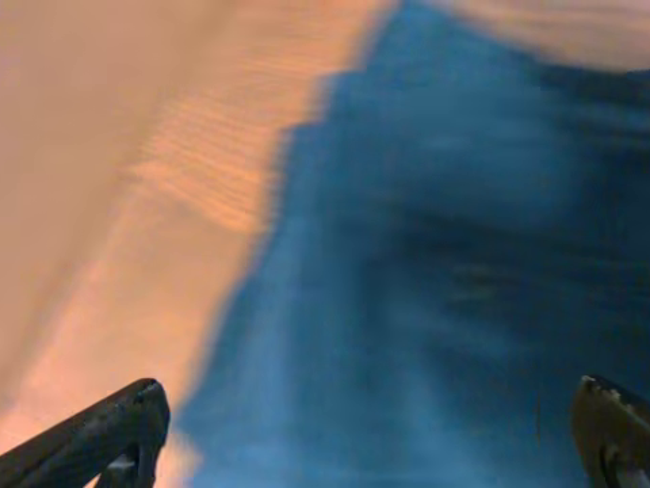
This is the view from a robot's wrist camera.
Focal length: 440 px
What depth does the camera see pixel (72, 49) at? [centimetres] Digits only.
29.3
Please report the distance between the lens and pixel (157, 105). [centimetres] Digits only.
35.8
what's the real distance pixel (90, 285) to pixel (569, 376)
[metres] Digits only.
0.327
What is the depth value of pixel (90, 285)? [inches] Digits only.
13.6
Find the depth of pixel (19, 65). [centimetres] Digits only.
27.5
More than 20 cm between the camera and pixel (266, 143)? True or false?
true
